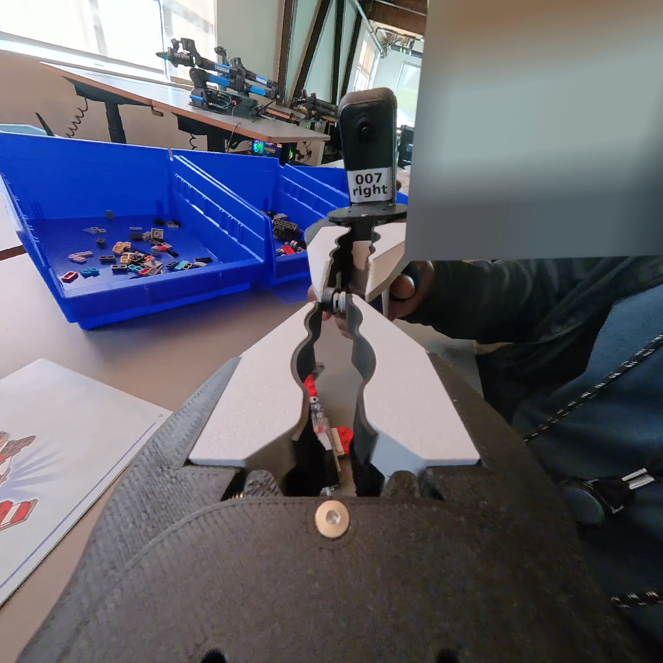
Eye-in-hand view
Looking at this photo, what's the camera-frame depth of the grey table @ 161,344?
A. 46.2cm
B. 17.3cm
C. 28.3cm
C. 28.3cm
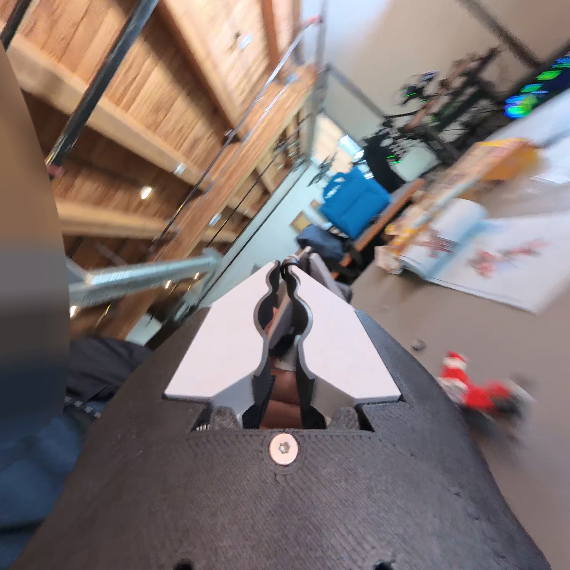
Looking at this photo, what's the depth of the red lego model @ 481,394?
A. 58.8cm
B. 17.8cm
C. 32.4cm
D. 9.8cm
B. 17.8cm
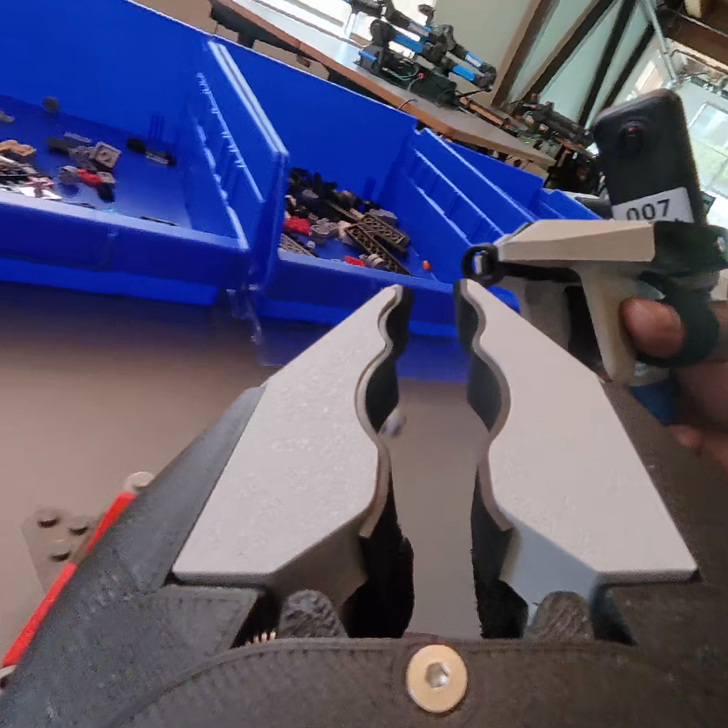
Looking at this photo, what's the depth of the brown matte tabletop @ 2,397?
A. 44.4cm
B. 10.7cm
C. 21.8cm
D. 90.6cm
C. 21.8cm
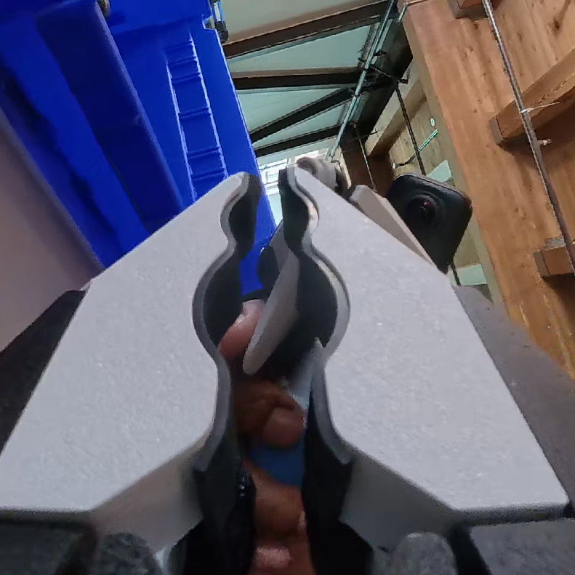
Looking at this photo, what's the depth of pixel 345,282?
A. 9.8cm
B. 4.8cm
A. 9.8cm
